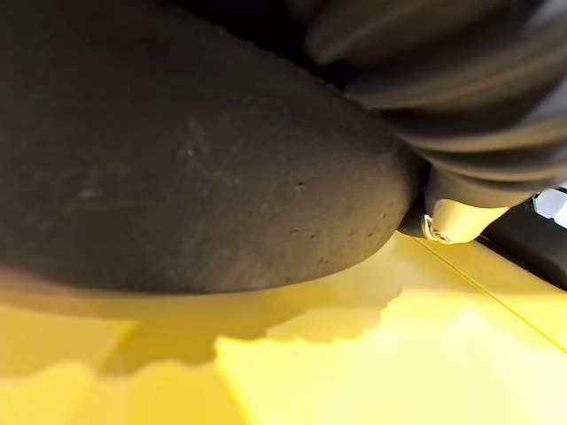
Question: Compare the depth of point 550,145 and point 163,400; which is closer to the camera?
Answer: point 550,145

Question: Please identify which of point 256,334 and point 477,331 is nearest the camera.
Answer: point 256,334

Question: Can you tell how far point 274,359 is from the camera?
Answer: 108 mm

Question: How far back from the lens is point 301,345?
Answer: 115 mm

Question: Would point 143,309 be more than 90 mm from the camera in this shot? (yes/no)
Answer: yes

